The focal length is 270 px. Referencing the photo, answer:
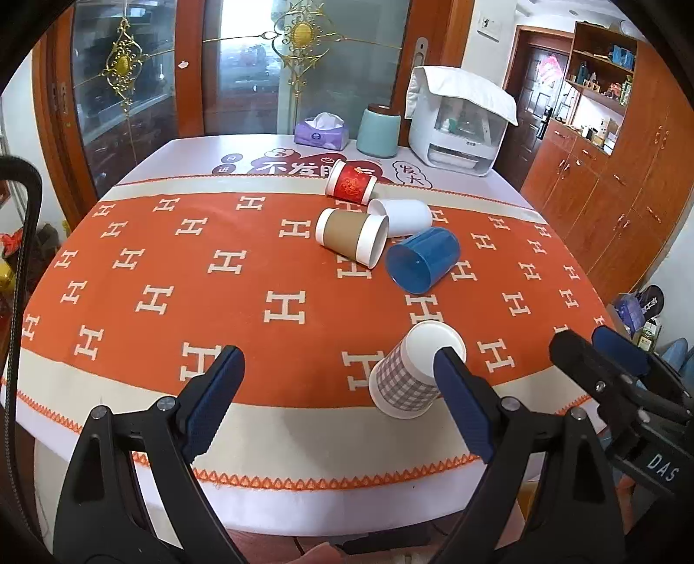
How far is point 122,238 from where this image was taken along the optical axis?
34.4cm

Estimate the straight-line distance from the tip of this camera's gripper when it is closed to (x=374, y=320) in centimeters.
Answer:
18.5

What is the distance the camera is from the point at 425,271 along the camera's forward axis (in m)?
0.313

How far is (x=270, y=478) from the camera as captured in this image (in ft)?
0.575

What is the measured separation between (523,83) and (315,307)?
3.946m

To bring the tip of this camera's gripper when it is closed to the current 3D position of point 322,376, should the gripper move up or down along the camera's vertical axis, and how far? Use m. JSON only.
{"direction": "down", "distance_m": 0.069}

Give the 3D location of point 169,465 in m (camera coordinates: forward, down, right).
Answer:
(0.046, 0.051, -0.045)

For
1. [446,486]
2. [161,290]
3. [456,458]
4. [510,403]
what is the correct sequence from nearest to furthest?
[510,403] → [446,486] → [456,458] → [161,290]

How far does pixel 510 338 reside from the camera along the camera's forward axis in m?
0.311

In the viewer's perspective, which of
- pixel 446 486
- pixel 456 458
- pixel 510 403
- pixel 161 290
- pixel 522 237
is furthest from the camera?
pixel 522 237

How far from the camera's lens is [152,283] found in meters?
0.297

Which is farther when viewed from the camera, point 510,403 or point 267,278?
point 267,278

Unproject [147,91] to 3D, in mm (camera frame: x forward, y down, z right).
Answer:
(1141, -1258, -1341)

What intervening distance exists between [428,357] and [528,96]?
3.785m

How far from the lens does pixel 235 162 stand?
1.861ft

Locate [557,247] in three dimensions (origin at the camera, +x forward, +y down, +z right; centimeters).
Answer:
(51.3, -6.7, 55.3)

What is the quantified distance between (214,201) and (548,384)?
61.6 cm

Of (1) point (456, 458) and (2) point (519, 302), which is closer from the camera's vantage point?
(1) point (456, 458)

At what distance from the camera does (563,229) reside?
1.562m

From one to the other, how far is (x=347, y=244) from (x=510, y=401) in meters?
0.291

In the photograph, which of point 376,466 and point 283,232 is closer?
point 376,466

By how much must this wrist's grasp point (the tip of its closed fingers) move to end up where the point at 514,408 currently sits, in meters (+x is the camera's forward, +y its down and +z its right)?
(-0.066, 0.009, 0.056)

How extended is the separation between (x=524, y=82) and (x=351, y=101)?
11.000 feet

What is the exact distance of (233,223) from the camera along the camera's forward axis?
1.316 ft

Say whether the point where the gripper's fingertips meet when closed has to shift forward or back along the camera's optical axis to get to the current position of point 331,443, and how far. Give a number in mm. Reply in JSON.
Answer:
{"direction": "forward", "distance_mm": 77}

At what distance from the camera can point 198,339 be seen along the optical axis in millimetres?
258

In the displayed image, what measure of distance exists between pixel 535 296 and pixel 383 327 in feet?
0.991
